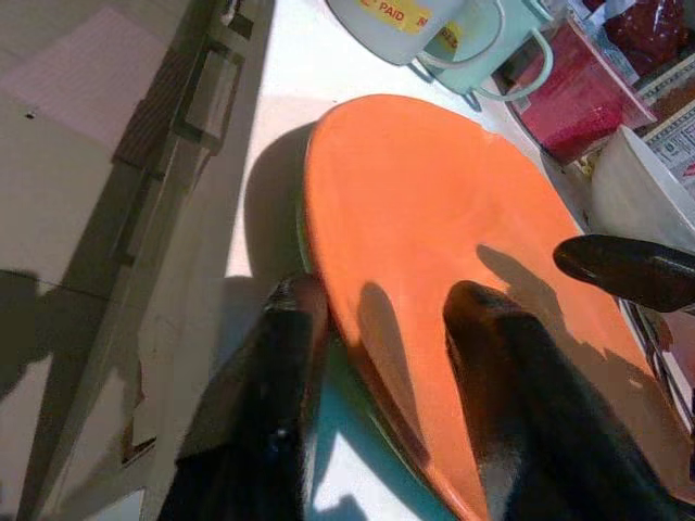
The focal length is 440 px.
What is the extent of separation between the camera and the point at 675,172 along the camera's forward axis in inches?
19.32

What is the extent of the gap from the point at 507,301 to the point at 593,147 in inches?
16.94

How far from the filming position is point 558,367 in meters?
0.07

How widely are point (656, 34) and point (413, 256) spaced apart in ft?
1.53

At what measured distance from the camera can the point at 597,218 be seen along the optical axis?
0.39 m

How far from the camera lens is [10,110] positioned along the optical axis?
36.57 inches

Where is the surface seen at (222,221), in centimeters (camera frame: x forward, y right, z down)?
(15.2, -4.5, -1.4)

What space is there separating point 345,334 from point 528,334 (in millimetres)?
46

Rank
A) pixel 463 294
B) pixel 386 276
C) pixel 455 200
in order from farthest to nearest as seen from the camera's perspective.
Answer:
pixel 455 200 > pixel 386 276 > pixel 463 294

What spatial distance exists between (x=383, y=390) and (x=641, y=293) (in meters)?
0.13

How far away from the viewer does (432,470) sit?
10.3 centimetres

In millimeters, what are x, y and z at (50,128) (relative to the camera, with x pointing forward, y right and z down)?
(964, -669, -296)

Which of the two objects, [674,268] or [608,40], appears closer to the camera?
[674,268]

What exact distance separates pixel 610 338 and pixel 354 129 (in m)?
0.17

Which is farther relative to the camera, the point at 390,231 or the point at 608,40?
the point at 608,40

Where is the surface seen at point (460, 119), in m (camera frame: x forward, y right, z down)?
(0.227, 0.057, -0.074)

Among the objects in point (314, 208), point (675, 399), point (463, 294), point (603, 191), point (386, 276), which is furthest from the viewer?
point (603, 191)

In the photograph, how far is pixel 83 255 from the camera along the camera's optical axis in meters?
0.87

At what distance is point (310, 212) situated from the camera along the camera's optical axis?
127mm

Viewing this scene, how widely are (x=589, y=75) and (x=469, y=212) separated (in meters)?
0.26

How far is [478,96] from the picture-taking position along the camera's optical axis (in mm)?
398

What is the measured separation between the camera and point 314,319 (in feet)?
0.27

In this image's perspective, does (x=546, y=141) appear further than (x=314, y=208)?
Yes
